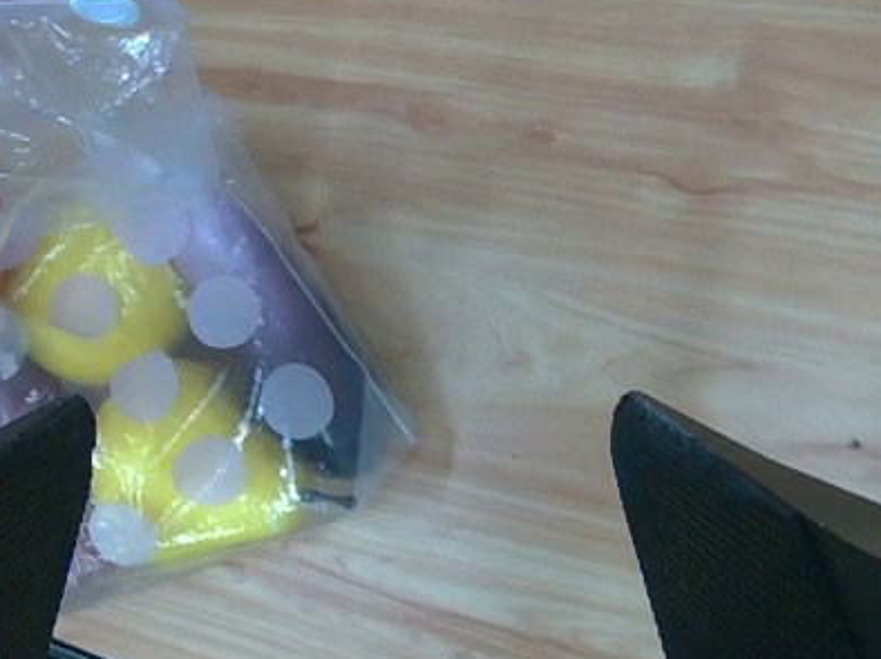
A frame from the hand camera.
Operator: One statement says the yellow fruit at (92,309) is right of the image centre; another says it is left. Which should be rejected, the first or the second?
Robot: the first
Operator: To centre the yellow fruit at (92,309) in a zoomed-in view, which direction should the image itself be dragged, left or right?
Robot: right
